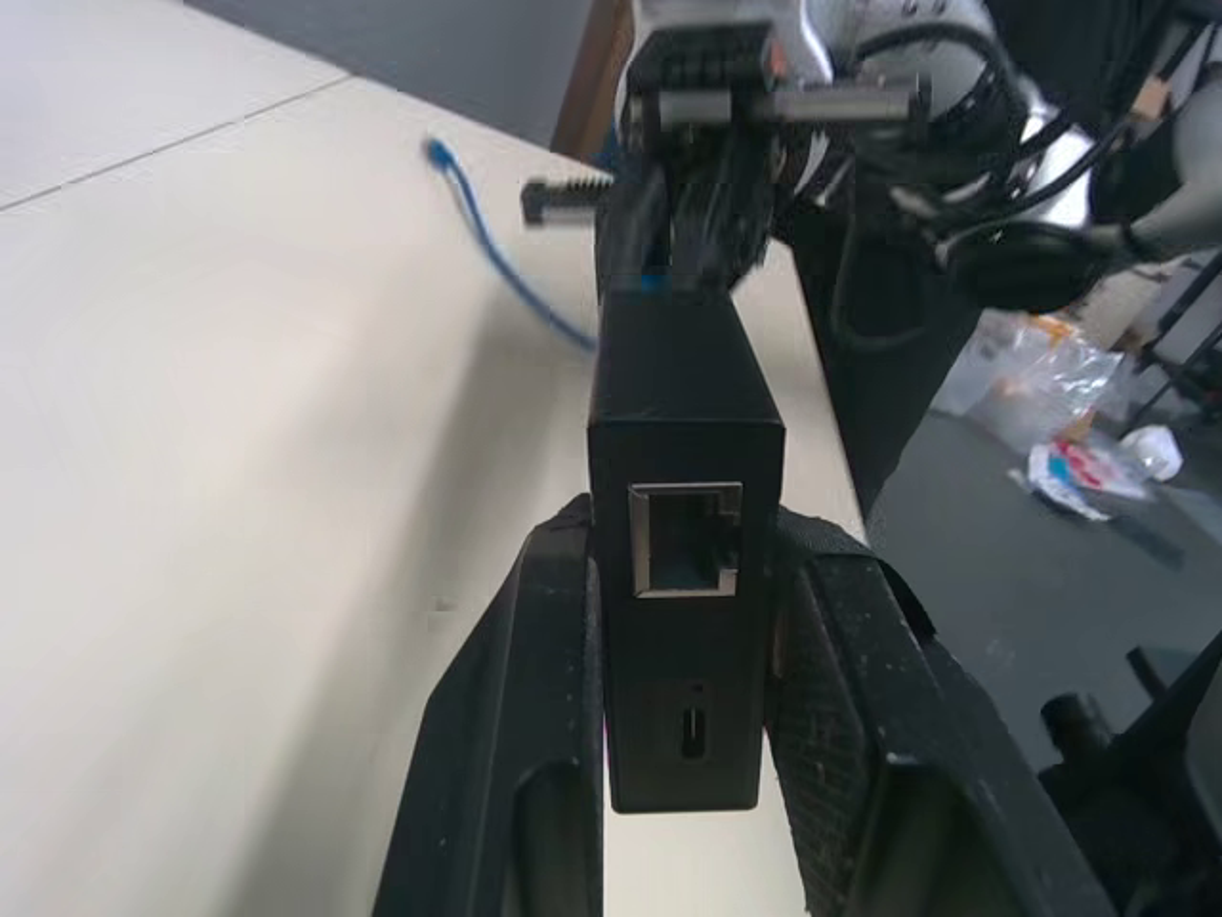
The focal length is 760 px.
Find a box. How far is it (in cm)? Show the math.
Position in the image: (686, 575)
Opposite edges: (594, 550), (770, 550)
Size in pixels = 770 - 594 = 176 px
True size ≈ 1.8 cm
Depth = focal length * true size / size in pixels = 760 * 1.8 / 176 = 7.8 cm
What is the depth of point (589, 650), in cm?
6.6
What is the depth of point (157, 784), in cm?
16.0
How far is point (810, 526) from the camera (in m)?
0.083
